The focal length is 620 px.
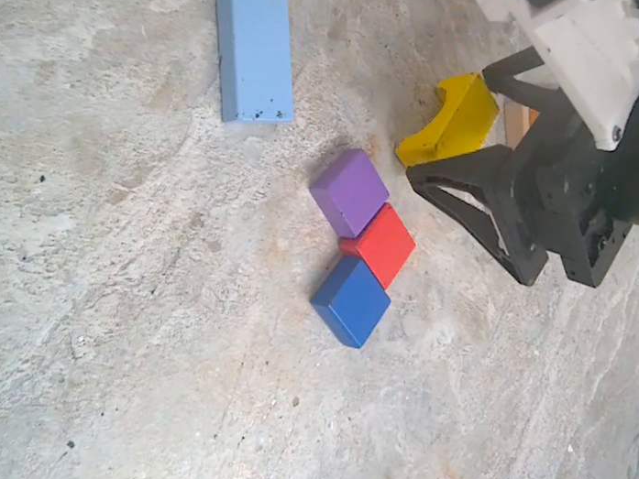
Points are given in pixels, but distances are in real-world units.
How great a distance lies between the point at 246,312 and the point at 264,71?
3.94 inches

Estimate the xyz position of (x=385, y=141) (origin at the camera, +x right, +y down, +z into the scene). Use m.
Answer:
(0.037, -0.050, 0.329)

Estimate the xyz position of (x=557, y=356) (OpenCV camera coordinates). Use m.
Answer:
(0.171, 0.077, 0.435)

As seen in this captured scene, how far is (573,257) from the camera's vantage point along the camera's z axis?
259 mm

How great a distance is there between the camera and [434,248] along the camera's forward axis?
1.164 feet

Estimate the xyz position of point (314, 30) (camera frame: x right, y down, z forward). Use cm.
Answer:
(-0.2, -9.8, 29.9)

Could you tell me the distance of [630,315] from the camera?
49.6 centimetres

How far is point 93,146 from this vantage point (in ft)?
0.792

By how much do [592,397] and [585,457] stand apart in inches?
1.59

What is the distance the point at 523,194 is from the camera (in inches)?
9.79

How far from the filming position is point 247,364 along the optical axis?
11.27 inches

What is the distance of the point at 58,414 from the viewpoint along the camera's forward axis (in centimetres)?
24.1

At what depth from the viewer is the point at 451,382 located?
1.206ft

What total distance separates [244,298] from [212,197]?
4.5 cm

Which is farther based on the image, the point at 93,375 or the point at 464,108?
the point at 464,108

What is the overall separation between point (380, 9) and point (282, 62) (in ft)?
0.276

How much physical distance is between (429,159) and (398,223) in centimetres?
3.7

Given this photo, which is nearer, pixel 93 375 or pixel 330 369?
pixel 93 375

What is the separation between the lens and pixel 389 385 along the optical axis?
33.8cm

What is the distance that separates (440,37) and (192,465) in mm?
246
